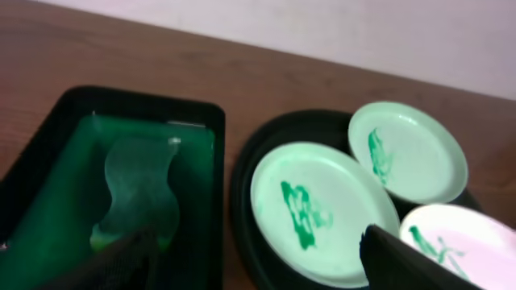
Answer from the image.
Prompt: From the fingertips, how far forward (along the gripper axis) is the top plate near (x=405, y=148) (millimeters)?
Response: approx. 305 mm

Prompt: Which side of the fingers is the top plate near (x=405, y=148) on, and how far over (millimeters)?
Response: 234 mm right

